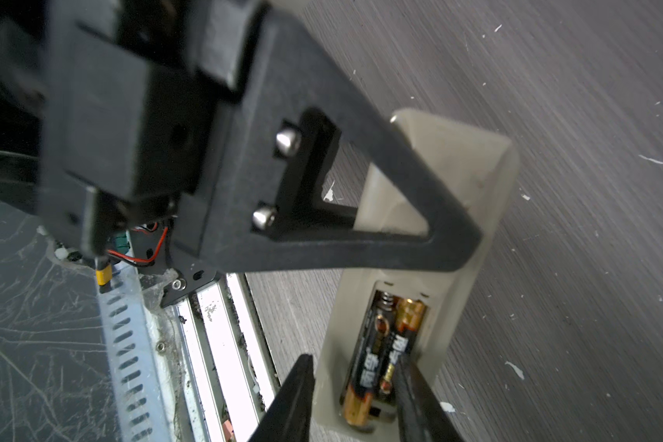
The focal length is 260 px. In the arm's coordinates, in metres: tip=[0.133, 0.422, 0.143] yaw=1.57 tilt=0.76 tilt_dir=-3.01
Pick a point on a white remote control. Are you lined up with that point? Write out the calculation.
White remote control: pixel (456, 171)
Going straight down, the gripper lands at: (355, 362)
Gap right in the image ≈ 0.036 m
Gap up in the image ≈ 0.059 m
Image right, in the arm's axes = (cos(yaw), sin(yaw)) = (cos(1.57), sin(1.57)) = (0.001, 1.000)
Image up, in the arm's axes = (-sin(yaw), cos(yaw)) = (-1.000, 0.001)
Move = gap right * image right + gap up * image up = 0.036 * (0.001, 1.000) + 0.059 * (-1.000, 0.001) = (-0.059, 0.036) m
Target = tip + move = (0.133, 0.422) + (-0.059, 0.036) = (0.074, 0.458) m
Distance to move = sqrt((-0.059)^2 + 0.036^2) = 0.069 m
Lined up (within 0.02 m)? 0.069 >= 0.02, so no
